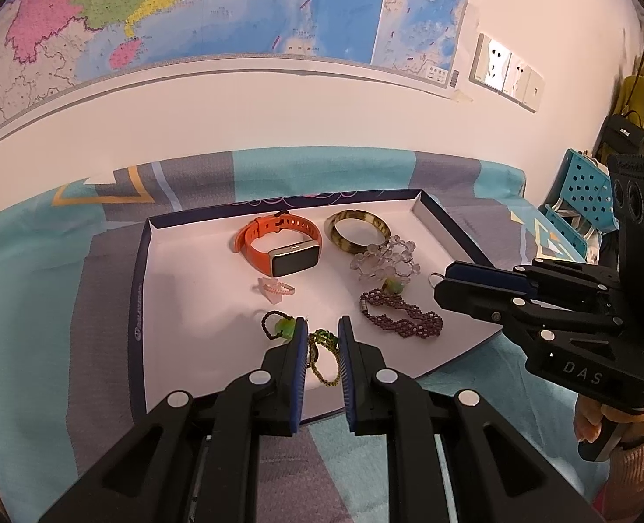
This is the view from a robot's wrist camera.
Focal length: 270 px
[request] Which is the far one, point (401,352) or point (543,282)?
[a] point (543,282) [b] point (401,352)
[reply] b
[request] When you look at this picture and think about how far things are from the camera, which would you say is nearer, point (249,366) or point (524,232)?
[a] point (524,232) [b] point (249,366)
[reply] b
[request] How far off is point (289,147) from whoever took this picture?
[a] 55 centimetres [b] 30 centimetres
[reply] b
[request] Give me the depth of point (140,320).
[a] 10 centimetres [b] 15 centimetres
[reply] b
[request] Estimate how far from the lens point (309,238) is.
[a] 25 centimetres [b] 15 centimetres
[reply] a
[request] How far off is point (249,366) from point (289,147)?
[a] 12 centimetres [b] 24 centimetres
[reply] b
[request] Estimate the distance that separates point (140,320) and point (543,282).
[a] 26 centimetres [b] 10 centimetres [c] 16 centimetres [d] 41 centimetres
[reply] a
